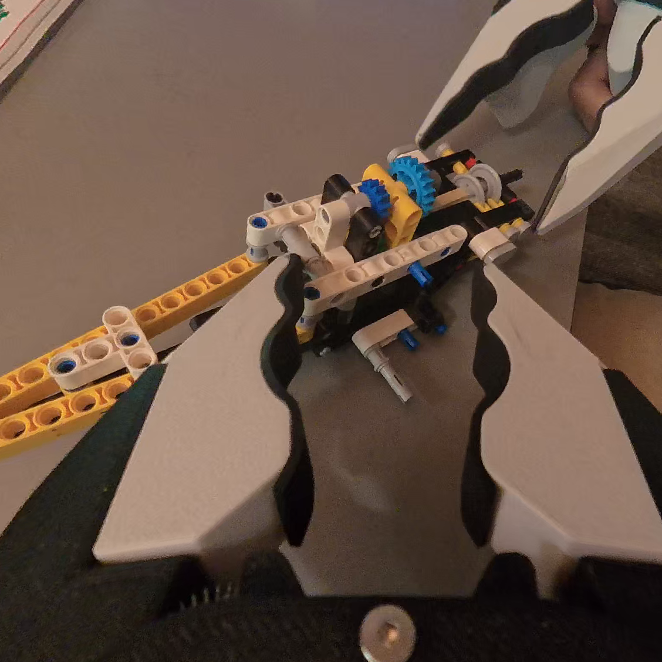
the part-built lego model at (369, 232) depth from viewpoint: 6 in.
the grey table at (198, 91) depth (from camera): 10 in.
point (110, 78) distance to camera: 10 in.
camera depth of point (247, 354): 4 in.
